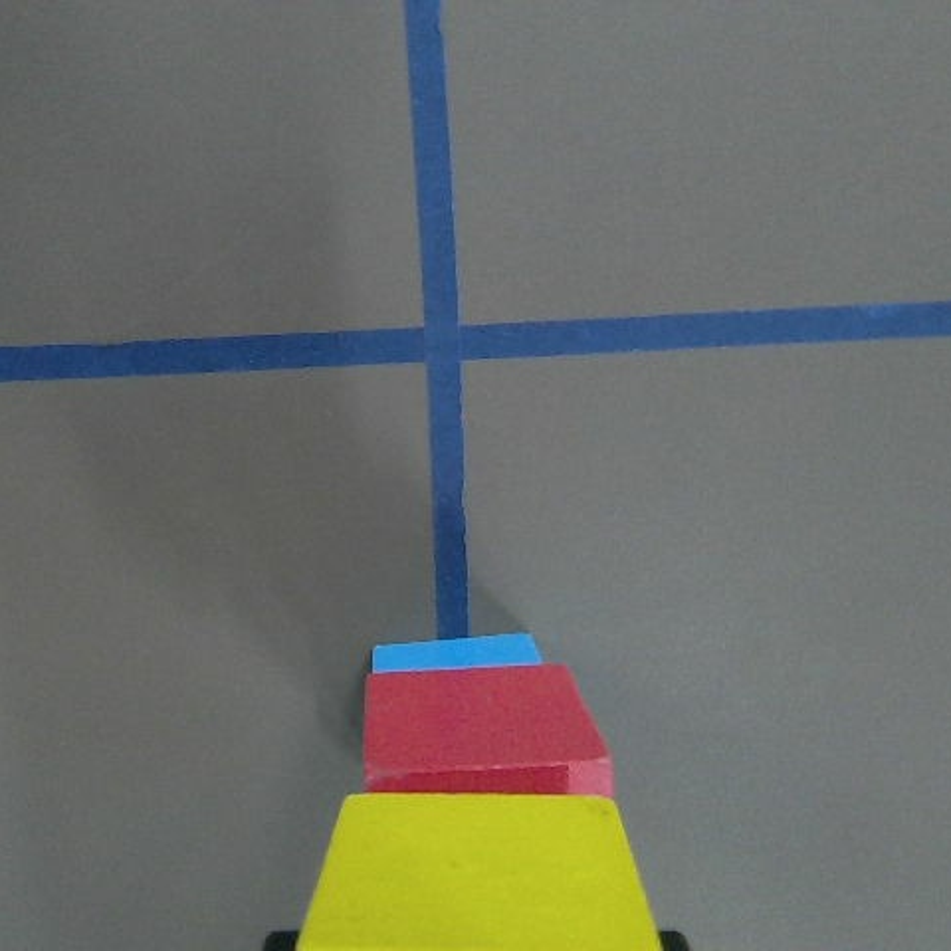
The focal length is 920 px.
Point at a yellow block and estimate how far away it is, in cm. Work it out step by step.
Position in the image: (428, 870)
Endpoints: (321, 872), (636, 872)
Size in the image = 636 − 321 = 315 px
Actual size ≈ 5.1 cm
Depth = focal length × actual size ÷ size in the image = 920 × 5.1 ÷ 315 = 14.9 cm
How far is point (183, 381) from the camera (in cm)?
26.4
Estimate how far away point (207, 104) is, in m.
0.25
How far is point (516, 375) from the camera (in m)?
0.27
